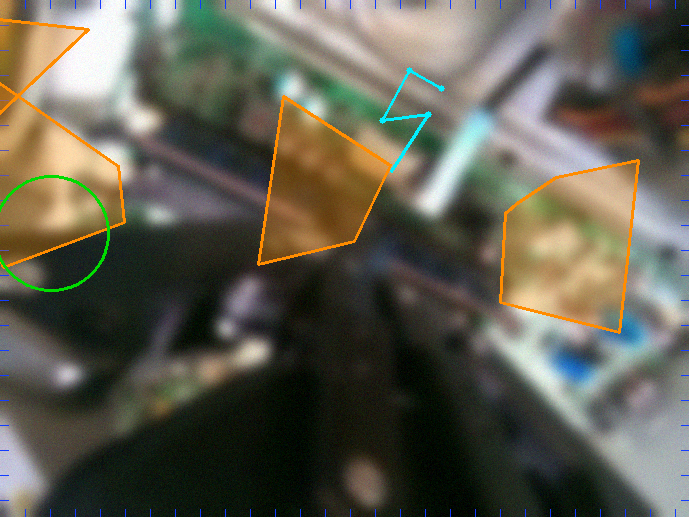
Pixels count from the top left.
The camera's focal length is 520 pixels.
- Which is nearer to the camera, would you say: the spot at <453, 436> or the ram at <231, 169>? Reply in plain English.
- The spot at <453, 436>, by the look of it.
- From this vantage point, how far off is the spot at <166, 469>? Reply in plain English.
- The camera is 60 mm from the spot at <166, 469>.
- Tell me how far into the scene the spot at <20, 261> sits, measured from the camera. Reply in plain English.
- About 71 mm.
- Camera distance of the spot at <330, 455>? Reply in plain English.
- It's 64 mm away.
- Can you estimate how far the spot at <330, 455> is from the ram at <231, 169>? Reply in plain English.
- Looks like 109 mm.
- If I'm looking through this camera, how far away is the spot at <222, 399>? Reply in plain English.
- I'd say 74 mm.
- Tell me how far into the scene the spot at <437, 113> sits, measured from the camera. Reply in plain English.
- The depth is 182 mm.
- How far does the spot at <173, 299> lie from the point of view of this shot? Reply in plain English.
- Maybe 91 mm.
